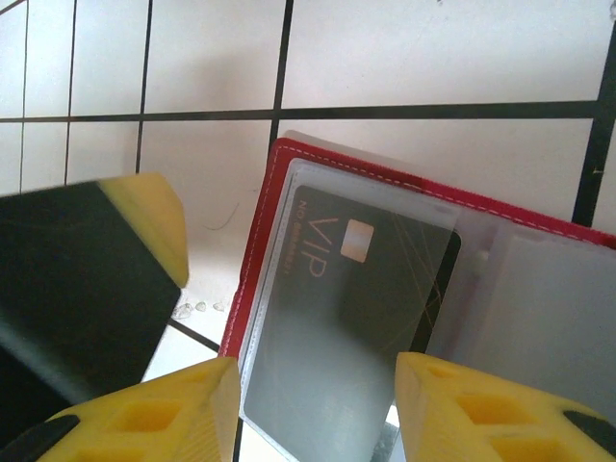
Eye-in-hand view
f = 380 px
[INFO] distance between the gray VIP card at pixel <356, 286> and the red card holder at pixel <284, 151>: 57 mm
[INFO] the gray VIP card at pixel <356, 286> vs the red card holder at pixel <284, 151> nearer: The gray VIP card
